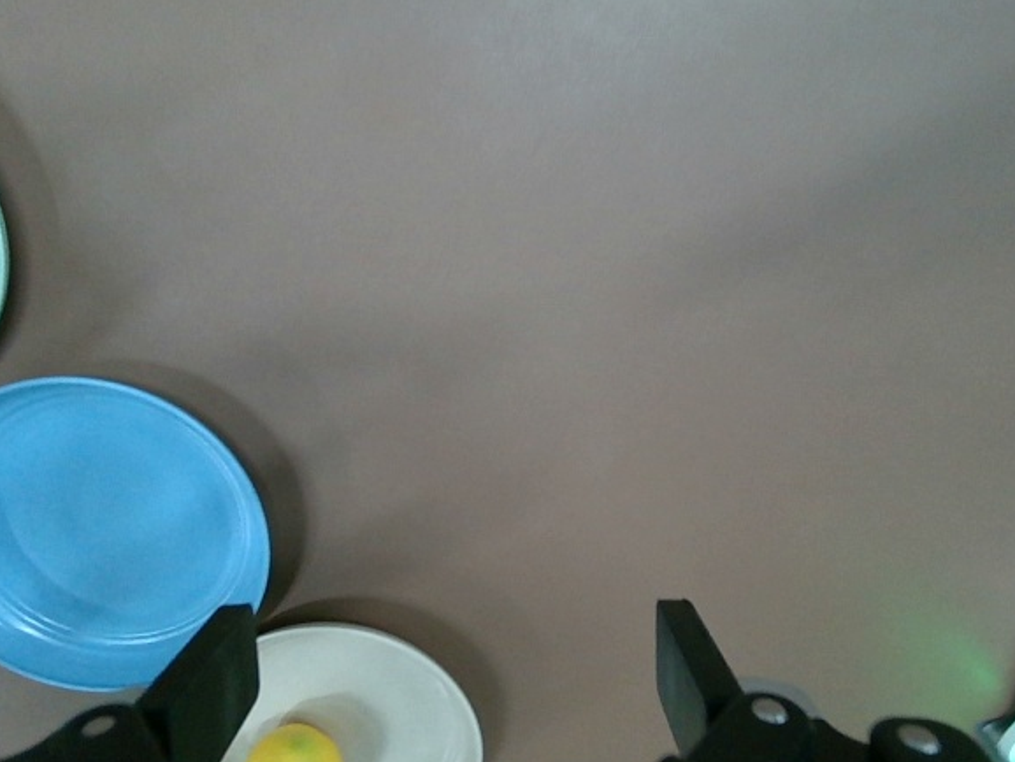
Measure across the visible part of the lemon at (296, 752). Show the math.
Physical size ≈ 5.2 cm
Endpoints: (250, 752), (339, 752)
Size in the image = 339 − 250 = 89 px
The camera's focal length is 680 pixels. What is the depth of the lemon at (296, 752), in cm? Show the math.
Depth = focal length × physical size / size in the image = 680 × 5.2 / 89 = 39.7 cm
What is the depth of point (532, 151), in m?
0.341
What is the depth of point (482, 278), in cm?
35.8
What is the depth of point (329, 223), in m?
0.346
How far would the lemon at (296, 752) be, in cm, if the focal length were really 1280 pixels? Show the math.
Depth = focal length × physical size / size in the image = 1280 × 5.2 / 89 = 74.8 cm
